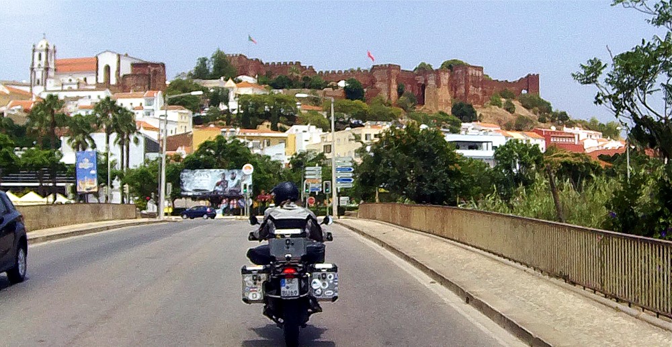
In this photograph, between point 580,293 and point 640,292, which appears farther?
point 580,293

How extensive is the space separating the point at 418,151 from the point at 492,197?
870 inches

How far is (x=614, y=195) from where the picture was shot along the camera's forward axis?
14.4 meters

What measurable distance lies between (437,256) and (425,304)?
6817 mm

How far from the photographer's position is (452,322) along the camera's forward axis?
36.2ft

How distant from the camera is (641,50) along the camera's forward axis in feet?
49.7

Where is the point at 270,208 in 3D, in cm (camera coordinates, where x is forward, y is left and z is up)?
(955, 70, -37)

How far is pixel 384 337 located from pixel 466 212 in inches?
475

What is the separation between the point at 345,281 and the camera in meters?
15.6

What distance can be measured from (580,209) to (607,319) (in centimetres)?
907

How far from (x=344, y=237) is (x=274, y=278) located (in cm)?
2142

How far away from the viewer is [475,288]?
13547 millimetres

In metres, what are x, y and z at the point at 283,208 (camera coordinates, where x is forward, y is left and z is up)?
(9.52, 0.56, -0.38)

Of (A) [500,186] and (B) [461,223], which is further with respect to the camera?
(A) [500,186]

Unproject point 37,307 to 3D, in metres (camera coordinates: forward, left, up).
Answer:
(12.02, 4.03, -1.81)

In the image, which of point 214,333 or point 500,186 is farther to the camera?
point 500,186

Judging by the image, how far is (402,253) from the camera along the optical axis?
68.5ft

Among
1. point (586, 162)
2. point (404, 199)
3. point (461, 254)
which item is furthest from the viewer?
point (586, 162)

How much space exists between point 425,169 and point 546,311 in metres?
39.0

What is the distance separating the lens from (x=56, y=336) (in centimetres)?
978

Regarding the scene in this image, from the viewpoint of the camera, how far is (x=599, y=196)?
63.1 ft

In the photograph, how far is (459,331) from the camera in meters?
10.3

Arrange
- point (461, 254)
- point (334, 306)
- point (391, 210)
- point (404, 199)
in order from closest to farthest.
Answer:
point (334, 306), point (461, 254), point (391, 210), point (404, 199)
